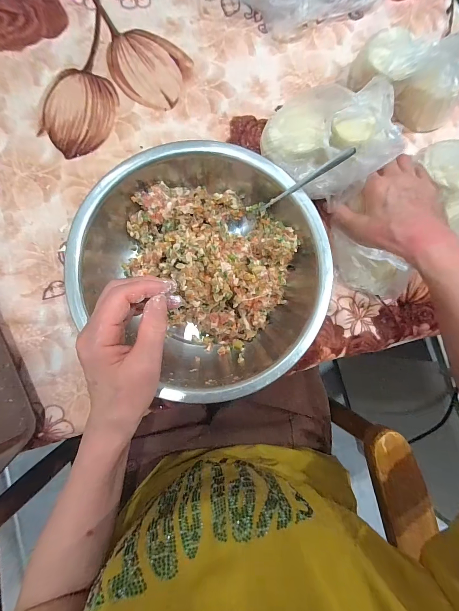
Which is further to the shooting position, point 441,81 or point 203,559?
point 441,81

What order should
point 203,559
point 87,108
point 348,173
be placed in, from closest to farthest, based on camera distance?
point 203,559 < point 348,173 < point 87,108

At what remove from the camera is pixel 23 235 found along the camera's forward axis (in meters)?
0.366

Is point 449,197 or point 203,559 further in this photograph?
point 449,197

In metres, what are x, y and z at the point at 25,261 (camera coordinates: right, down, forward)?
(-0.264, -0.057, 0.362)

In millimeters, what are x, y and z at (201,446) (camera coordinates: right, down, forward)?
(-41, 210, 418)

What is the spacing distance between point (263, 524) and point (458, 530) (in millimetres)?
166

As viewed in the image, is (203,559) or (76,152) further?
(76,152)

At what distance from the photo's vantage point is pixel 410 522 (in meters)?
0.328

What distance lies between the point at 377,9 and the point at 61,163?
529mm

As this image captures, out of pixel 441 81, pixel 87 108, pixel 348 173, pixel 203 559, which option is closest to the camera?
pixel 203 559

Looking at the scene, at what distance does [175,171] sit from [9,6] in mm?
352

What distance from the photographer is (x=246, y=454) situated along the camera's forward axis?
0.383m

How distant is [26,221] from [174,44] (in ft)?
1.091

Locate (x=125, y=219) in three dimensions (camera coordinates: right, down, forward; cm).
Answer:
(-13.1, -10.9, 35.3)

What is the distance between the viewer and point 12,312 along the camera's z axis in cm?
34.8

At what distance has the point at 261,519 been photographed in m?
0.221

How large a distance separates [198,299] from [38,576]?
311 millimetres

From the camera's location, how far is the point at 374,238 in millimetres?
324

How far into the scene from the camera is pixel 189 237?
1.098 feet

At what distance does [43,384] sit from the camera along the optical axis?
1.134 ft

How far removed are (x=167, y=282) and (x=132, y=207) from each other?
0.161 metres

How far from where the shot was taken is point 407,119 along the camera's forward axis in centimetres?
40.7
